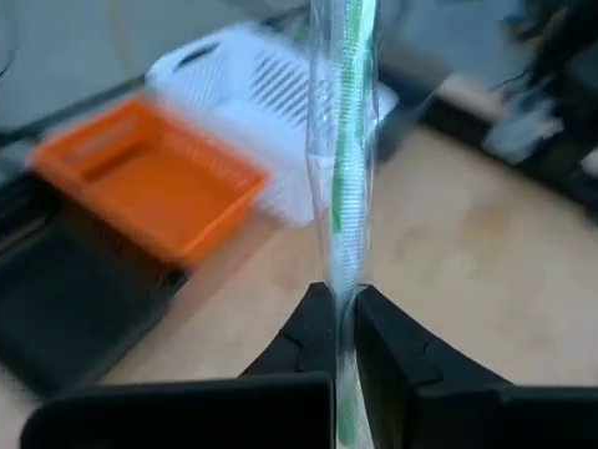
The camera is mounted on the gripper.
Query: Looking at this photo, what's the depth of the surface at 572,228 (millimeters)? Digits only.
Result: 451
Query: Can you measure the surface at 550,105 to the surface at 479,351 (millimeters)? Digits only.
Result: 429
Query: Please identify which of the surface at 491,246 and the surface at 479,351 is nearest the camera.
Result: surface at 479,351
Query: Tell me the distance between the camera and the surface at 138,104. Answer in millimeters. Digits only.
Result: 367
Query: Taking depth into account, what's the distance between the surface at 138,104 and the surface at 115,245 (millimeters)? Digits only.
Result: 139
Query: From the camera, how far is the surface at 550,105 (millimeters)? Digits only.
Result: 576
